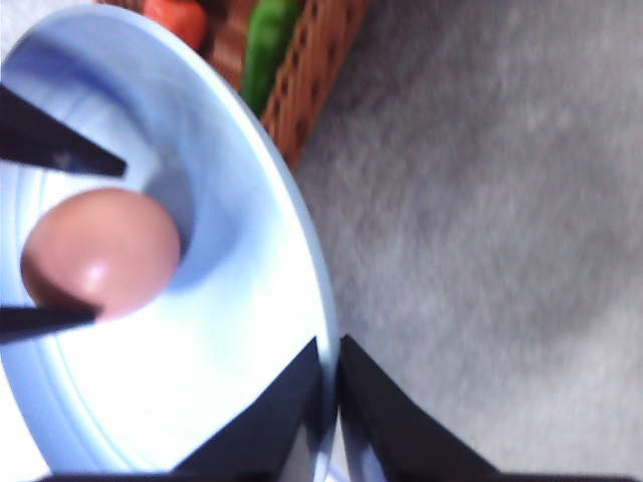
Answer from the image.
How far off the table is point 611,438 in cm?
0.0
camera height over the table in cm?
21.3
